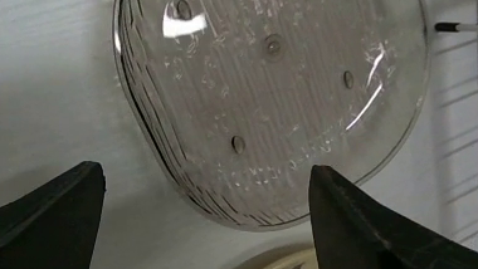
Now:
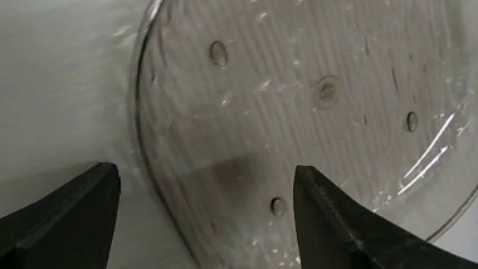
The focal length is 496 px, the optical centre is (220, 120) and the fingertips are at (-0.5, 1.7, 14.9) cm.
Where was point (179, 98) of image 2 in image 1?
[153, 42]
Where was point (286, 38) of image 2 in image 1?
[237, 1]
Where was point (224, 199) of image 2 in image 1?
[194, 132]
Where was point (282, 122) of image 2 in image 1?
[238, 71]
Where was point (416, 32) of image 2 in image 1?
[346, 5]
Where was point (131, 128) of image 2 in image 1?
[116, 65]
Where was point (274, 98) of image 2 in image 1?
[231, 50]
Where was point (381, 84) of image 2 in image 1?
[320, 46]
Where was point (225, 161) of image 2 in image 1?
[192, 99]
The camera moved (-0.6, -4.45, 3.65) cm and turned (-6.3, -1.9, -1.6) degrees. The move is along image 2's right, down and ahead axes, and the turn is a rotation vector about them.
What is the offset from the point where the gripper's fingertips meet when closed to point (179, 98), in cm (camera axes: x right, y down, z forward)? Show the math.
In image 1: (153, 42)
Lens distortion: small
Corrected for the turn = (153, 42) rotated by (6.3, 1.9, 1.6) degrees = (171, -16)
Parallax in y = -16 - 98 = -114 px
Pixels from centre = -16 - 120 = -136 px
Depth = (focal length * move down - pixels from centre * move ahead) / parallax = (496 * (-4.45) - (-136) * 3.65) / (-114) = (-2207.2 - (-496.4)) / (-114) = -1710.8 / (-114) = 15.0 cm
Right of the camera = (x - centre x) * depth / focal length = (179 - 220) * 15.0 / 496 = -1.2 cm
Down from the camera = (y - centre y) * depth / focal length = (98 - 120) * 15.0 / 496 = -0.7 cm
Offset = (right, down, depth) - fingertips = (-1.2, -0.7, 15.0) - (-0.5, 1.7, 14.9) = (-0.7, -2.4, 0.1) cm
Would closing now pinch that exact spot? no
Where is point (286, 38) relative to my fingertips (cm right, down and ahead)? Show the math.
In image 1: (237, 1)
Lens distortion: small
Corrected for the turn = (237, 1) rotated by (6.3, 1.9, 1.6) degrees = (259, -58)
Parallax in y = -58 - 38 = -96 px
Pixels from centre = -58 - 120 = -178 px
Depth = (focal length * move down - pixels from centre * move ahead) / parallax = (496 * (-4.45) - (-178) * 3.65) / (-96) = (-2207.2 - (-649.7)) / (-96) = -1557.5 / (-96) = 16.2 cm
Right of the camera = (x - centre x) * depth / focal length = (286 - 220) * 16.2 / 496 = 2.2 cm
Down from the camera = (y - centre y) * depth / focal length = (38 - 120) * 16.2 / 496 = -2.7 cm
Offset = (right, down, depth) - fingertips = (2.2, -2.7, 16.2) - (-0.5, 1.7, 14.9) = (2.7, -4.4, 1.3) cm
Would closing now pinch that exact spot? no
